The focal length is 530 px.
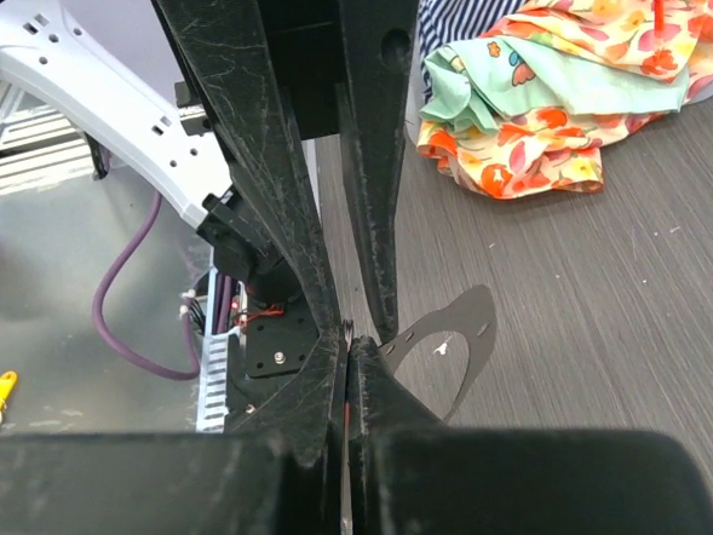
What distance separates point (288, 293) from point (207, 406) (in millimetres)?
126

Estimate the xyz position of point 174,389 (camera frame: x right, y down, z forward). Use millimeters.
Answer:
(-171, 115, 492)

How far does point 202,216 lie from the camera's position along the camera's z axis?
40.9 centimetres

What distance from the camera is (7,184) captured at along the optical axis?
74.5 centimetres

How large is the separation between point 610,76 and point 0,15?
1.724 feet

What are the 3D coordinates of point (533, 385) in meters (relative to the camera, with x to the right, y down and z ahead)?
(0.145, 0.097, 0.425)

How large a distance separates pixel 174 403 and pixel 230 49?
43.0cm

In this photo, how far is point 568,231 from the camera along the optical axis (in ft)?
1.660

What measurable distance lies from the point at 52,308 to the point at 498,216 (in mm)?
499

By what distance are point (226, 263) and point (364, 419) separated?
37.1cm

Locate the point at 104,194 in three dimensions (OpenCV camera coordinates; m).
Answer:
(-0.329, -0.096, 0.687)

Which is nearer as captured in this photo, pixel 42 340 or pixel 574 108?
pixel 574 108

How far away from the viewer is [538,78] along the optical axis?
0.556 metres

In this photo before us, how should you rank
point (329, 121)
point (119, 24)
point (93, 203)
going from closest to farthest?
point (329, 121), point (119, 24), point (93, 203)

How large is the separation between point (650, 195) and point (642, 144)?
0.072m

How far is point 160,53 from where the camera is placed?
2.144 feet

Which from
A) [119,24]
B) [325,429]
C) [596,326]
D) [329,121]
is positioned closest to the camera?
[325,429]

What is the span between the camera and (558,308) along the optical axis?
461mm

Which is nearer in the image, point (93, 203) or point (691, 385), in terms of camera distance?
point (691, 385)

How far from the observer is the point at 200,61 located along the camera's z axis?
11.8 centimetres

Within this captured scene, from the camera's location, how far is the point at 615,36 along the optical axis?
20.33 inches

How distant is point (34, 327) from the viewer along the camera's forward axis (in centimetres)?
57.5

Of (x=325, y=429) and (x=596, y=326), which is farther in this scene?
(x=596, y=326)
